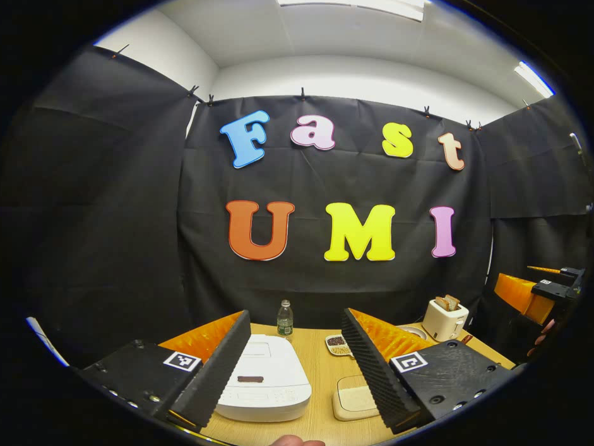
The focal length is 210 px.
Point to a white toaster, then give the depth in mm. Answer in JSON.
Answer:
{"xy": [445, 318], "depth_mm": 507}

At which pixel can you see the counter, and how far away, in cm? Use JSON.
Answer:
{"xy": [320, 373], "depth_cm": 44.0}

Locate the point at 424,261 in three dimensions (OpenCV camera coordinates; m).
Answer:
(0.615, 0.213, 0.820)

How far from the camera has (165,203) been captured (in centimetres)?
76.1

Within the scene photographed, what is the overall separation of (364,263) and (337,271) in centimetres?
13.1

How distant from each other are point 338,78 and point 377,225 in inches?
41.17

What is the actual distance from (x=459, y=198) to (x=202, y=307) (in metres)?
1.439

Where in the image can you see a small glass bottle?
[285, 318]

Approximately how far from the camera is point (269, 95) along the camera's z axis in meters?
0.928

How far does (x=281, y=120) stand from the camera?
90.7 cm

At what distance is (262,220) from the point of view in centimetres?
89.9

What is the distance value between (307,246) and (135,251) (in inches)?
29.16

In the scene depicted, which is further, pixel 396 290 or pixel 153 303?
pixel 396 290

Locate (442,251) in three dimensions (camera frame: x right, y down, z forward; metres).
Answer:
(0.707, 0.155, 0.792)

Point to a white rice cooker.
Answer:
[267,379]

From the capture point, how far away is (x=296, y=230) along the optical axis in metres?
0.891

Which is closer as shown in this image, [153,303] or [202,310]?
[153,303]

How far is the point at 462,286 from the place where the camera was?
0.724m

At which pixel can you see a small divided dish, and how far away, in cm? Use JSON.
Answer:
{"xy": [336, 345], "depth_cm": 59.1}

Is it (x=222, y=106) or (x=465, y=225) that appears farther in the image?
(x=222, y=106)

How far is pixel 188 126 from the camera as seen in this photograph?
88.7cm

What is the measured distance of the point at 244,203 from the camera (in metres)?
0.902
